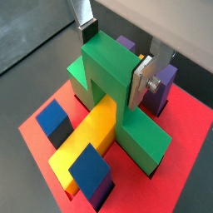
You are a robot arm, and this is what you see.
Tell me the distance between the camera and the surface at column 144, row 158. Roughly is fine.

16 centimeters

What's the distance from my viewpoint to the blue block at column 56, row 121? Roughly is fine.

15 centimeters

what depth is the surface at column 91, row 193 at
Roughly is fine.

12 centimeters

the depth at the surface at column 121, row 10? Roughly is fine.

8 centimeters

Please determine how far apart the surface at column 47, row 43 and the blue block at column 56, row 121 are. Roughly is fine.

34 centimeters

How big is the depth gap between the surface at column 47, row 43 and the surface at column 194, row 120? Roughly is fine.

22 centimeters

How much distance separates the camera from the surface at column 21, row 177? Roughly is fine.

24 centimeters

